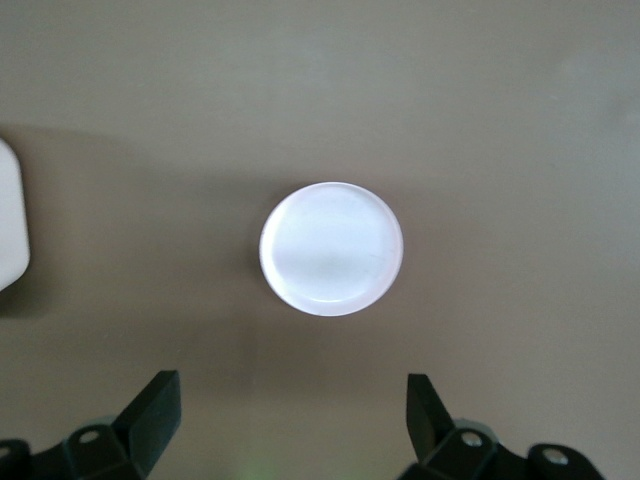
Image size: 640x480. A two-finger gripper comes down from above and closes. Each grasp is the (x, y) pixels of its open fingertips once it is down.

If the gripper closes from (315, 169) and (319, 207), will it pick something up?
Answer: Yes

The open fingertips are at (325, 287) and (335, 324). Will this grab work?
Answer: Yes

